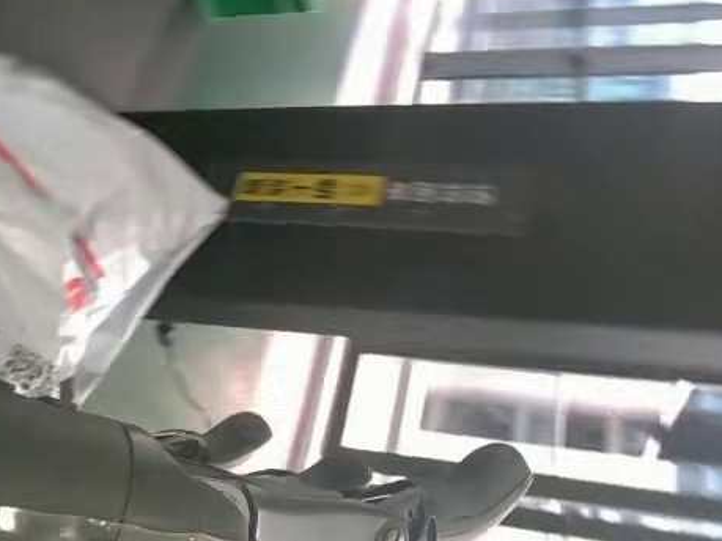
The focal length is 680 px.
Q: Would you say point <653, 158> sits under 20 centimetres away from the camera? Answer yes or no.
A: no
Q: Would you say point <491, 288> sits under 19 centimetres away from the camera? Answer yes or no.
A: no
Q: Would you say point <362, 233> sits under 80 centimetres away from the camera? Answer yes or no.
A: yes
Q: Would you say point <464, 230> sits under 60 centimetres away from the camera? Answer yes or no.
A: yes
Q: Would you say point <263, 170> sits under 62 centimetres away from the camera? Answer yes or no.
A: yes
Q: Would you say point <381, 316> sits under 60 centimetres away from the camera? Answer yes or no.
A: yes
